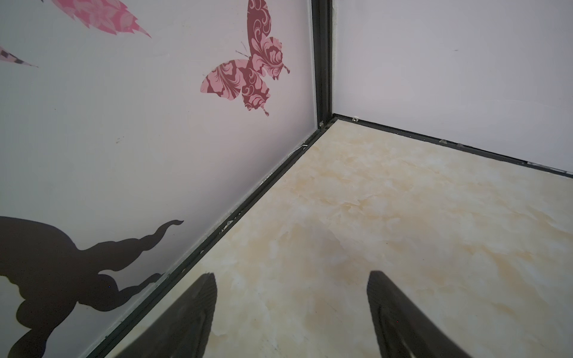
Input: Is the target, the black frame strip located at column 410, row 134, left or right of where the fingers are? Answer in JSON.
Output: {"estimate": "right"}
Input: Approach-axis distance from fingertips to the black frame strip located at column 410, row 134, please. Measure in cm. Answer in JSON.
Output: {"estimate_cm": 35.2}
